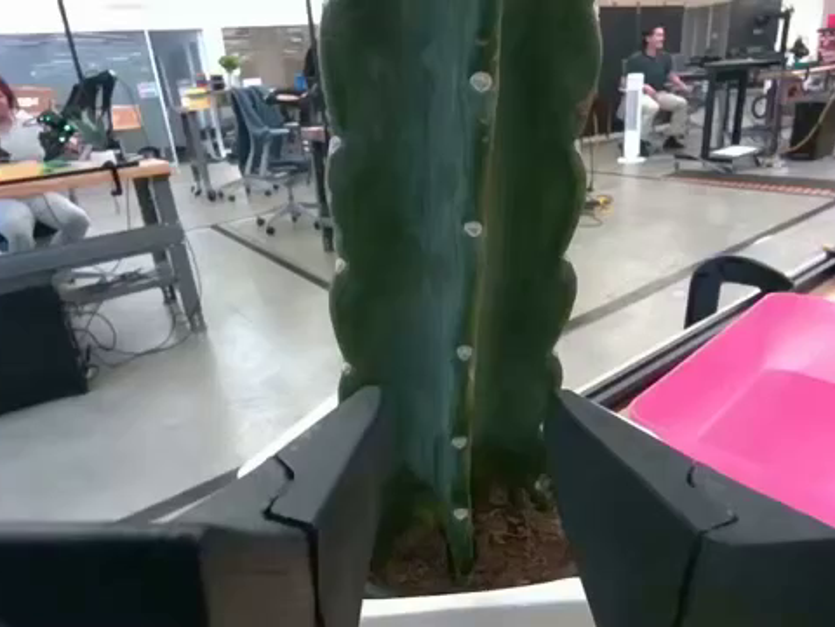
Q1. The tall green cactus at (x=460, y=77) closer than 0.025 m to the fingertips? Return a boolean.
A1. false

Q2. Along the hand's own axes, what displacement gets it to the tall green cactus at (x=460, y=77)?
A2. left 0.004 m; up 0.062 m; forward 0.012 m

